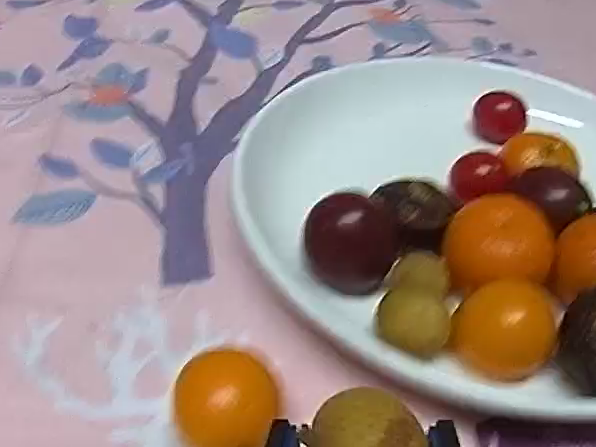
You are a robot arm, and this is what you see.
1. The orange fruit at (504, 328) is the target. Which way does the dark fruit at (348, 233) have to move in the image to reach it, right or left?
right
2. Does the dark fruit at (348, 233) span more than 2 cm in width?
yes
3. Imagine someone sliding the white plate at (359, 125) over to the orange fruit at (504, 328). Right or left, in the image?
right
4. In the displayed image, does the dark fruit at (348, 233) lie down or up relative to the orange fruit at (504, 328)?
up
